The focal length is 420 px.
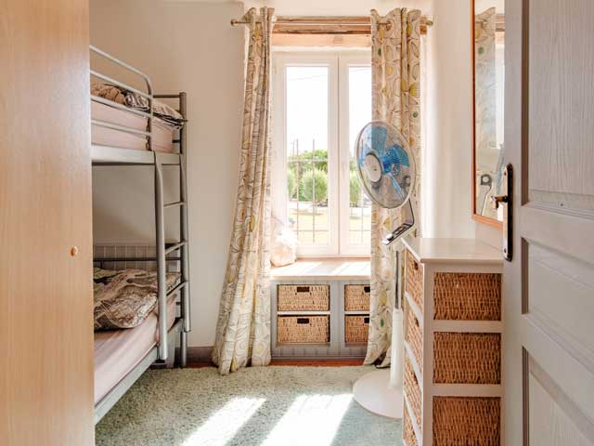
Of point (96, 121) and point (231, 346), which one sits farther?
point (231, 346)

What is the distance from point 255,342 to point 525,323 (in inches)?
78.7

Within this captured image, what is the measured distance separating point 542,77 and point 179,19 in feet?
8.45

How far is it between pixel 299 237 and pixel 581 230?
2639mm

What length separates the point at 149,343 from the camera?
2.13 meters

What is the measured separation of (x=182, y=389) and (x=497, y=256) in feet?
6.17

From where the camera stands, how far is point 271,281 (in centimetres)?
280

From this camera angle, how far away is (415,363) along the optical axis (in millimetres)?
1583

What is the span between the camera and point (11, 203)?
87cm

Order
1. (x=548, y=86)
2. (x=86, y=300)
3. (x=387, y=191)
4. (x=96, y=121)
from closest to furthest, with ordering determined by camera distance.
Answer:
(x=548, y=86), (x=86, y=300), (x=96, y=121), (x=387, y=191)

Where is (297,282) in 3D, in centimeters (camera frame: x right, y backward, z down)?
(0, -282, 40)

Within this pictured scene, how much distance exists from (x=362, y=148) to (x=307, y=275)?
3.34 ft

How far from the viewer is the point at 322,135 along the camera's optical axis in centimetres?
324

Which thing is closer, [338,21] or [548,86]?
[548,86]

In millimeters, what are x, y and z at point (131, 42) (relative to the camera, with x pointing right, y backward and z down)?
(-1119, -2846, -1219)

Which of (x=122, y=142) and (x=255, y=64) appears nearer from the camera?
(x=122, y=142)

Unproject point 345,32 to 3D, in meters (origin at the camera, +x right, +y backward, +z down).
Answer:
(0.32, -2.80, -1.27)

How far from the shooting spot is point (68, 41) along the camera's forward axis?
1104 mm

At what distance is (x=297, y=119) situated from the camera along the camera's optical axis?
10.6 feet

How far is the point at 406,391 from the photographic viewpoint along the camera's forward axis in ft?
5.98

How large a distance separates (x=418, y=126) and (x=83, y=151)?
2.09m

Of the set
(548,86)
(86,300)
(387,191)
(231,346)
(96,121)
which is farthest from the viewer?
(231,346)

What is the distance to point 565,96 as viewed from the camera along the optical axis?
0.77m
